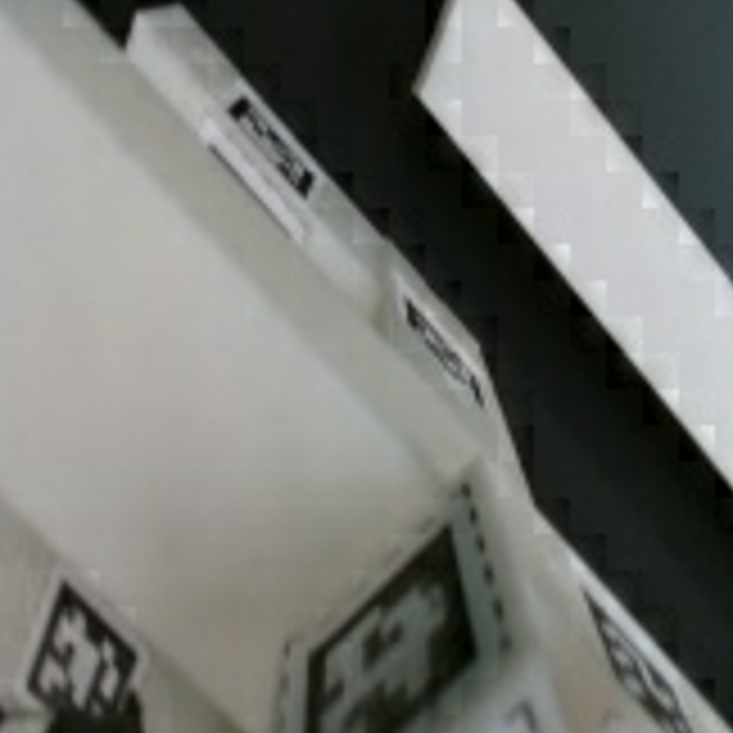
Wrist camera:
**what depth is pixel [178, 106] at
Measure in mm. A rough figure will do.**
156 mm.

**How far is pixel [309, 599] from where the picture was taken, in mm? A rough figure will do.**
96 mm.

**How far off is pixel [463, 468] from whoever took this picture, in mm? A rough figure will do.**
103 mm.

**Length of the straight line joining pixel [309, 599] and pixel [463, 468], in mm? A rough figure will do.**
25 mm.

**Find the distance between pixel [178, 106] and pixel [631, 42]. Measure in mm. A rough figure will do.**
111 mm.

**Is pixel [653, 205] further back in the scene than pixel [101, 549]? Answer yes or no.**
Yes.

